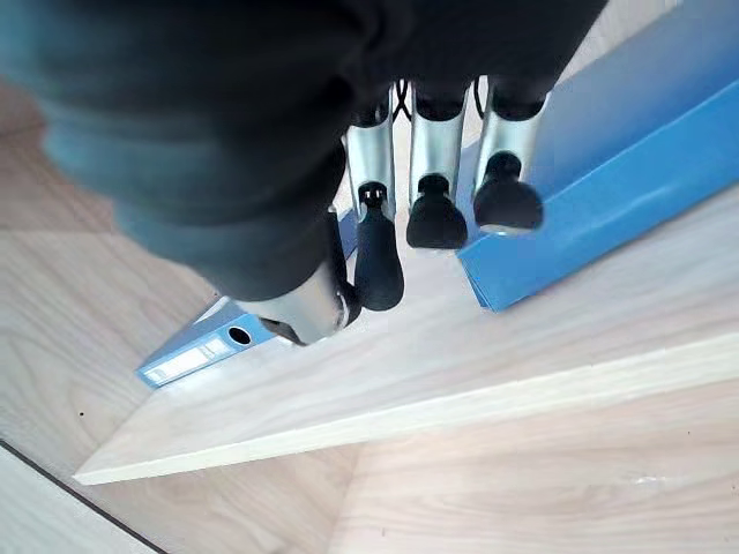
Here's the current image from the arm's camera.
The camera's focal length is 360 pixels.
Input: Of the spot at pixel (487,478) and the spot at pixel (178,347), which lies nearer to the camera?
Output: The spot at pixel (178,347).
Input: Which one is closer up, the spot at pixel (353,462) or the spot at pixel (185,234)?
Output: The spot at pixel (185,234).
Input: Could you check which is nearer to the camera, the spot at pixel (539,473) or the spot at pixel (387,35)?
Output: The spot at pixel (387,35).
